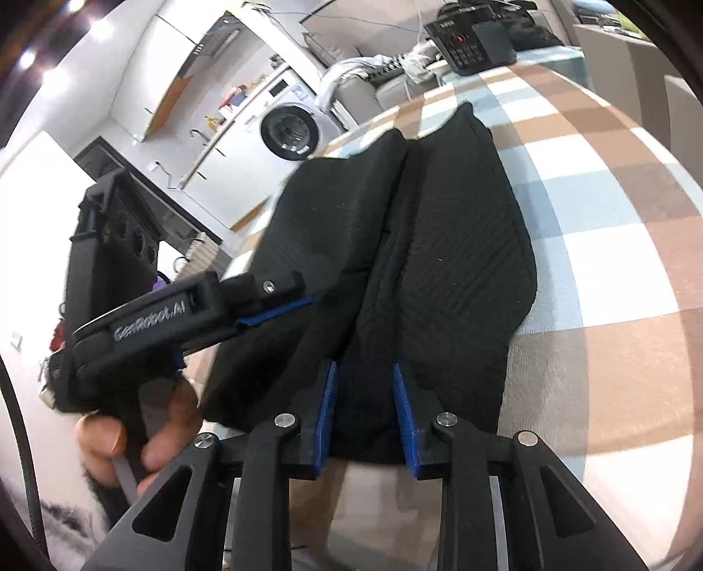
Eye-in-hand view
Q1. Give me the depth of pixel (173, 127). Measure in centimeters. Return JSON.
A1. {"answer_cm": 211.8}

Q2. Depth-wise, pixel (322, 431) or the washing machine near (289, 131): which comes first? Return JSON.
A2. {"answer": "pixel (322, 431)"}

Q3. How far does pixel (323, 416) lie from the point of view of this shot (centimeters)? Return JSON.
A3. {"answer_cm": 8.3}

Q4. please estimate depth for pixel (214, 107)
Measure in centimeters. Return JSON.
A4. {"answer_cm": 198.6}

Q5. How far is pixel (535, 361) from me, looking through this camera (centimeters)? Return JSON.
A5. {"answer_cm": 12.9}

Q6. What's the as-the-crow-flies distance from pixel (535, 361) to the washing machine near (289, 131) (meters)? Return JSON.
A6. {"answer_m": 2.272}

